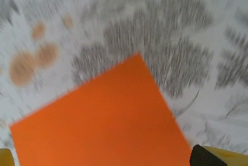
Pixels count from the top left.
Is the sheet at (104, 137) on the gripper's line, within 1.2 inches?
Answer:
No
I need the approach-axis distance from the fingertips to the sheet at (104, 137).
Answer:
Approx. 81 millimeters.
